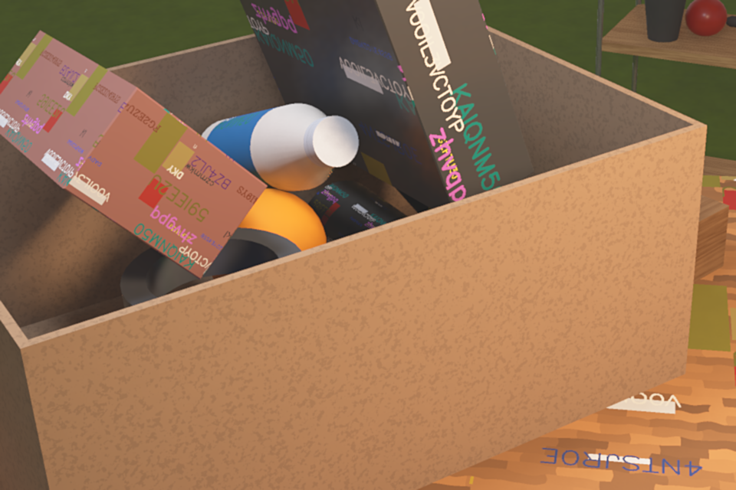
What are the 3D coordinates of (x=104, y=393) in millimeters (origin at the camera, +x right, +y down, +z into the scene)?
(-121, 68, 599)

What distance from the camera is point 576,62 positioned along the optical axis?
3.162 m

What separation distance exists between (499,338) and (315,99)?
224mm

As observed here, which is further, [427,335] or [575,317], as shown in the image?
[575,317]

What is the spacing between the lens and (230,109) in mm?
918

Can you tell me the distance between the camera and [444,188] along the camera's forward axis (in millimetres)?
751

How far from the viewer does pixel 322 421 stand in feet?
2.220

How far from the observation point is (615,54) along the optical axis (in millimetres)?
3194

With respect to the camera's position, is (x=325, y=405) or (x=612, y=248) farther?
(x=612, y=248)

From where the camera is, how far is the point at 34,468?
623 mm

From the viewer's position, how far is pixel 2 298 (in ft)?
2.901

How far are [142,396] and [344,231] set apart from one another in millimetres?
301

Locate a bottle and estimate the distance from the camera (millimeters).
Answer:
(287, 145), 787 millimeters

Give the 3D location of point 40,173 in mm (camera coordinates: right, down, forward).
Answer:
(-216, -47, 862)

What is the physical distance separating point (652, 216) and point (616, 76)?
2.389 metres

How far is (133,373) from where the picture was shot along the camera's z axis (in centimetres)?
60.3

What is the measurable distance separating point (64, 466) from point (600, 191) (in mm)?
319

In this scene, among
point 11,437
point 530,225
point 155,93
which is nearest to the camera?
point 11,437
